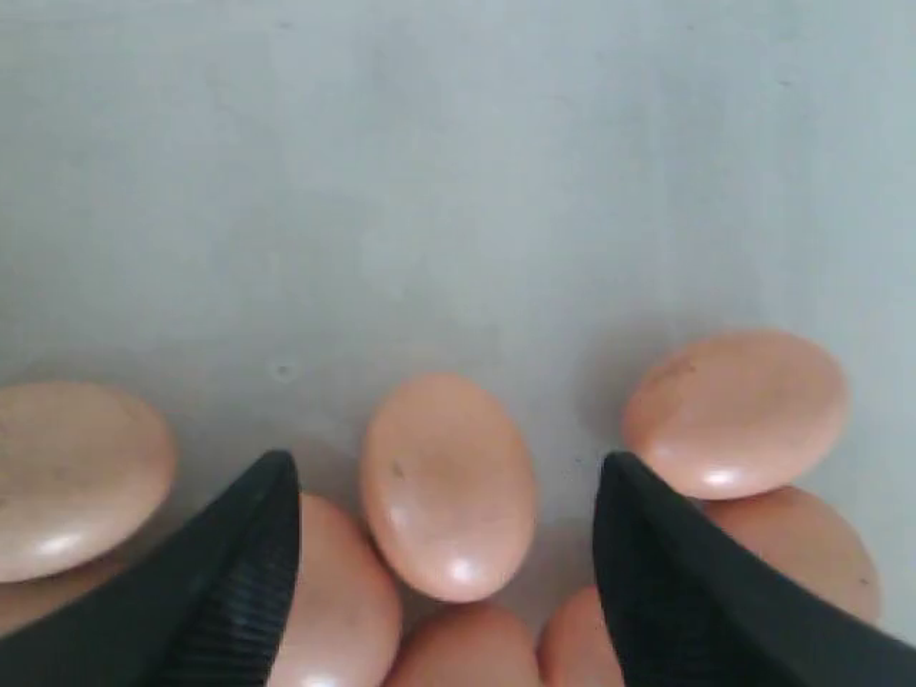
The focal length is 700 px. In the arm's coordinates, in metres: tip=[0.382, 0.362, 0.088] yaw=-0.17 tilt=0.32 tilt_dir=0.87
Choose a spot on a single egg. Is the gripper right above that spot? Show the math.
Single egg: at (451, 501)
Where the gripper would land: (418, 436)
Offset right in the image ≈ 0.007 m
Offset up in the image ≈ -0.014 m
Image right, in the arm's axes = (cos(yaw), sin(yaw)) = (cos(-0.17), sin(-0.17)) = (0.986, -0.169)
Image up, in the arm's axes = (-sin(yaw), cos(yaw)) = (0.169, 0.986)
Move = offset right × image right + offset up × image up = 0.007 × (0.986, -0.169) + (-0.014) × (0.169, 0.986) = (0.005, -0.015) m
Target = tip + move = (0.382, 0.362) + (0.005, -0.015) = (0.387, 0.347) m
Distance to move = √(0.005² + (-0.015)²) = 0.016 m
Lined up (within 0.02 m)? 0.016 < 0.02, so yes
